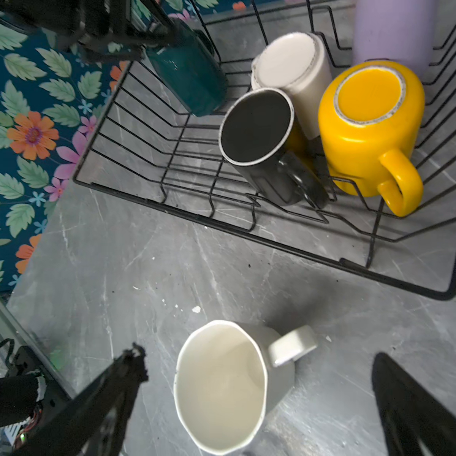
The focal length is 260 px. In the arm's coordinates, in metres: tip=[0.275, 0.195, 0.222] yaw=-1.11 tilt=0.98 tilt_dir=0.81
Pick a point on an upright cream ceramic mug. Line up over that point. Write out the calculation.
Upright cream ceramic mug: pixel (221, 388)
Spot straight below the gripper: (339, 351)
Offset right in the image ≈ -0.105 m
Offset up in the image ≈ -0.029 m
Image right, in the arm's axes = (cos(yaw), sin(yaw)) = (cos(-1.11), sin(-1.11)) = (0.445, -0.896)
Image up, in the arm's axes = (-sin(yaw), cos(yaw)) = (0.896, 0.445)
Move = offset right × image right + offset up × image up = -0.105 × (0.445, -0.896) + (-0.029) × (0.896, 0.445) = (-0.073, 0.081) m
Goal = tip + move = (0.275, 0.195) + (-0.073, 0.081) = (0.202, 0.276) m
Distance to move = √((-0.073)² + 0.081²) = 0.109 m
Lined up to begin with (within 0.02 m)? 0.109 ≥ 0.02, so no
